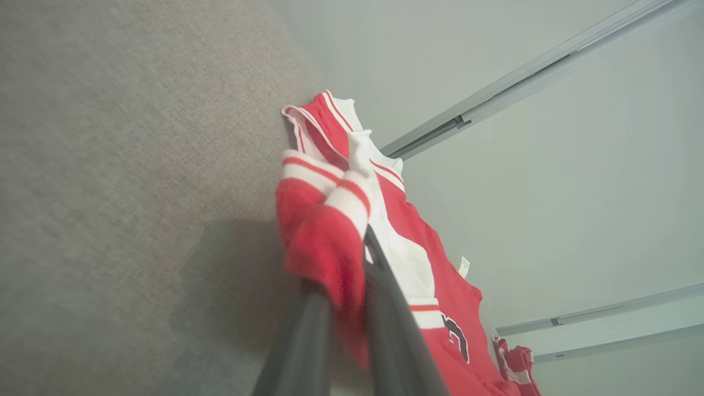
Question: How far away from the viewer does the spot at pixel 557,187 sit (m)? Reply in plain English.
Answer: Somewhere near 0.718 m.

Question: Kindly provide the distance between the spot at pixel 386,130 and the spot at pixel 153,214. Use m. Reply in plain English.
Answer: They're about 0.638 m apart.

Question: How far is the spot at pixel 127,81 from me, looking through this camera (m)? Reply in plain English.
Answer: Depth: 0.121 m.

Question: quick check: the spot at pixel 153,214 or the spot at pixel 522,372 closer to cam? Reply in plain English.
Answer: Pretty sure it's the spot at pixel 153,214.

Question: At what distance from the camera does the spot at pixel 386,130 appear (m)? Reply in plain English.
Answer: About 0.700 m.

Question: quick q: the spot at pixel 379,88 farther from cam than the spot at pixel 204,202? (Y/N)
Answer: Y

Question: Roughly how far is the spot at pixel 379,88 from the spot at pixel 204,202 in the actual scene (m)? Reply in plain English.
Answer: About 0.579 m.

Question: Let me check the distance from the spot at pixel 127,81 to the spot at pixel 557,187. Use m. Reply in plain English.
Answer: Straight line: 0.892 m.

